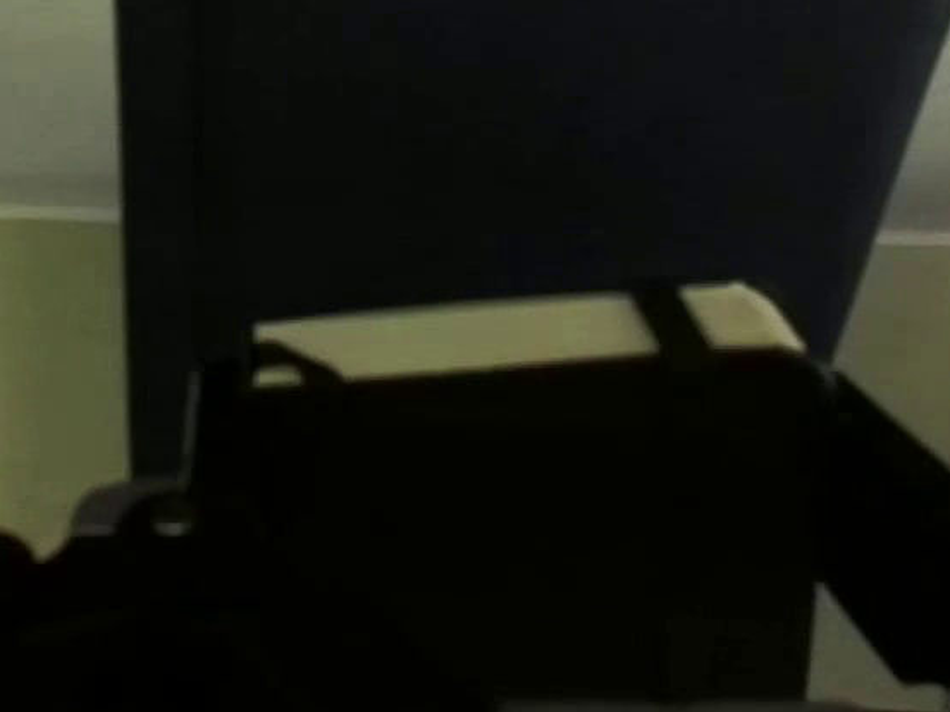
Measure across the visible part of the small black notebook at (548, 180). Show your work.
True size ≈ 13.9 cm
Endpoints: (123, 180), (892, 180)
Size in the image = 892 − 123 = 769 px
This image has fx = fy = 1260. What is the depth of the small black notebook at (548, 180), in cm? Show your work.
Distance = focal length × true size ÷ size in the image = 1260 × 13.9 ÷ 769 = 22.8 cm
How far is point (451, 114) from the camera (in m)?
0.223
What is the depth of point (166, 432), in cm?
26.6
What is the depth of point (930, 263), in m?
0.254
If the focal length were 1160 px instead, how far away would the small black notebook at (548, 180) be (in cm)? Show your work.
Distance = focal length × true size ÷ size in the image = 1160 × 13.9 ÷ 769 = 21.0 cm
